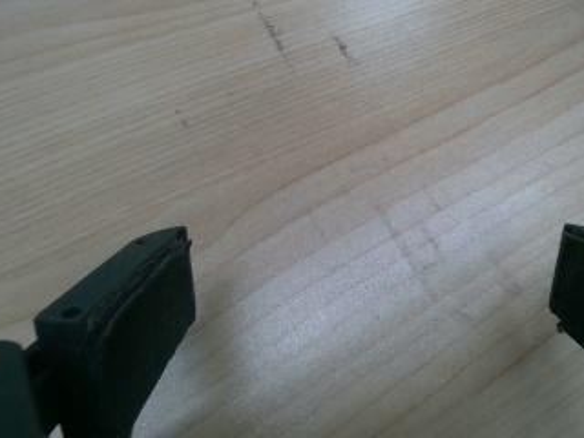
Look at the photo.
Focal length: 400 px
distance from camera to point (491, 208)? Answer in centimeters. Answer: Close to 11.6 centimeters.
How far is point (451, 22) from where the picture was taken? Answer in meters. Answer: Maybe 0.148 meters.
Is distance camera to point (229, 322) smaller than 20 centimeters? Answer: yes
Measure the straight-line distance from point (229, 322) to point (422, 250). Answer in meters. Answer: I get 0.058 meters.
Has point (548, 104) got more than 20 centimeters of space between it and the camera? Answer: no
